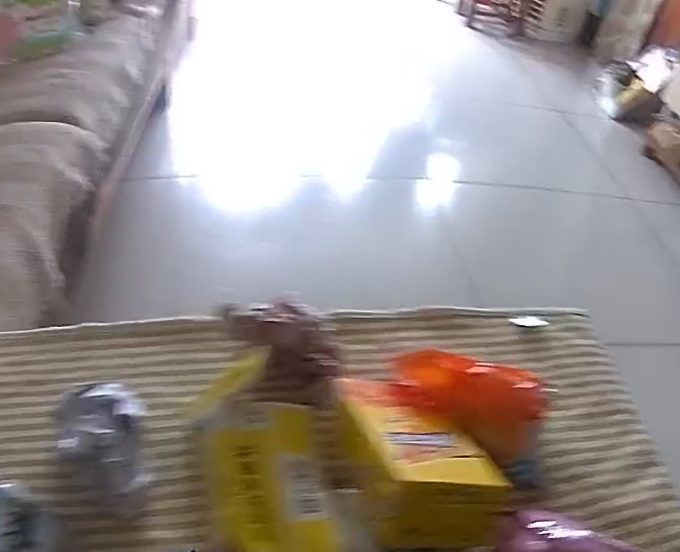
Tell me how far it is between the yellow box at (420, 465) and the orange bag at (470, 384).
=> about 0.09 metres
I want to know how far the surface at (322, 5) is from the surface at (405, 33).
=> about 0.54 metres
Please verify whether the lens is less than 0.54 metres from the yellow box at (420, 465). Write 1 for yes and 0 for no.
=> 1
